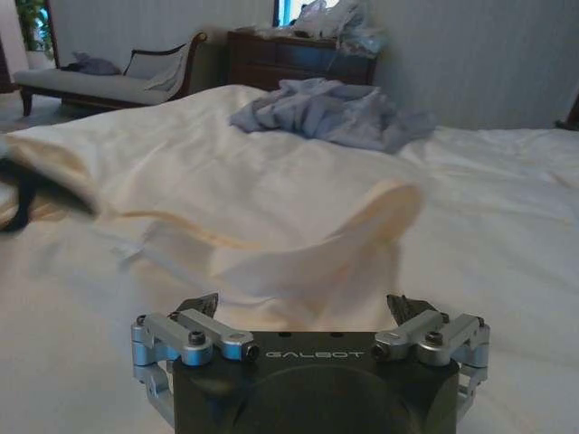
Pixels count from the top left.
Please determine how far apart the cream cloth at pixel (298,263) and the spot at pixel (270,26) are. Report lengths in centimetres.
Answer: 313.8
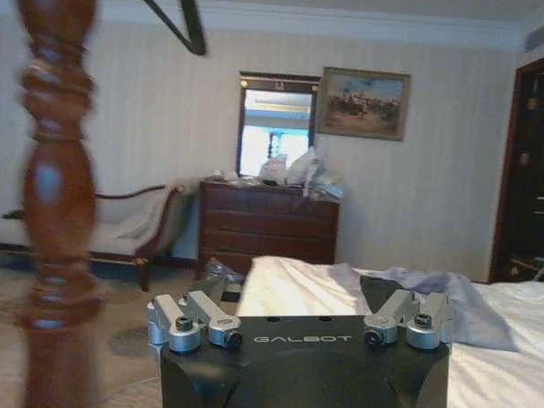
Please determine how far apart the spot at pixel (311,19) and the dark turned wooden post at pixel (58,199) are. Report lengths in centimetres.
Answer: 339.6
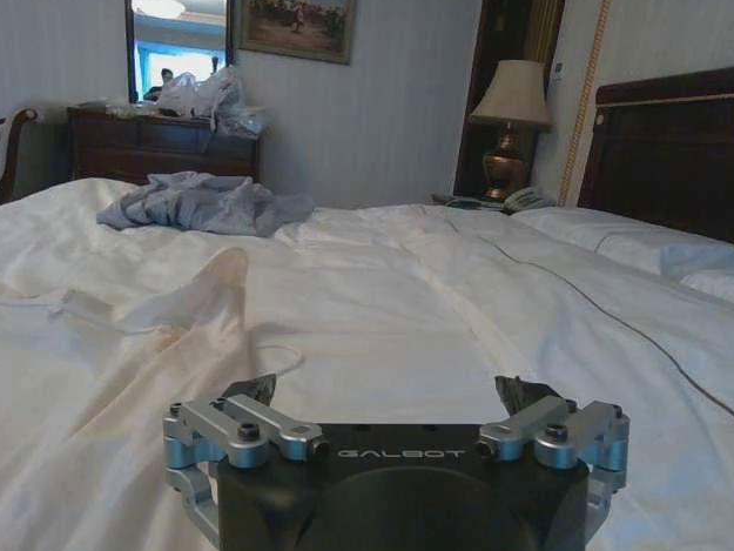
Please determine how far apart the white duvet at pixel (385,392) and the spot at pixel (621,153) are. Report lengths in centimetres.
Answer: 183.0
